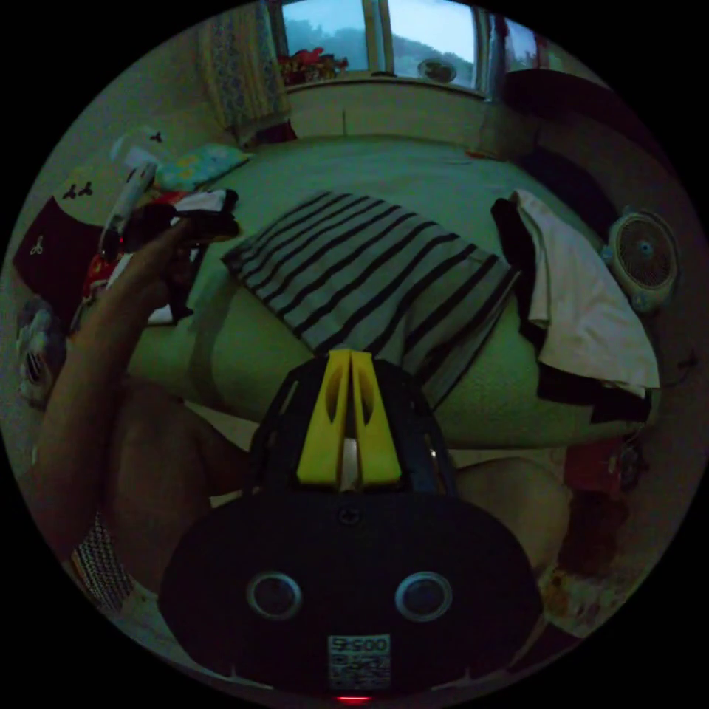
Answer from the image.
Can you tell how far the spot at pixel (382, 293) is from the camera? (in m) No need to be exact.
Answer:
0.24 meters, roughly.
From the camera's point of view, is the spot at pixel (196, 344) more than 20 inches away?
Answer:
no
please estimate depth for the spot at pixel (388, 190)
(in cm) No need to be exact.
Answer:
Somewhere near 40 centimeters.
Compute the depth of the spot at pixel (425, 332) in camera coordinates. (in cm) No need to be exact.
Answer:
Its depth is about 23 centimeters.
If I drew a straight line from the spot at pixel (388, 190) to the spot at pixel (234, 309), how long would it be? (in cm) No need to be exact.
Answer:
Around 44 centimeters.
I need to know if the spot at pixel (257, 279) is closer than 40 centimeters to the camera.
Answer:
yes
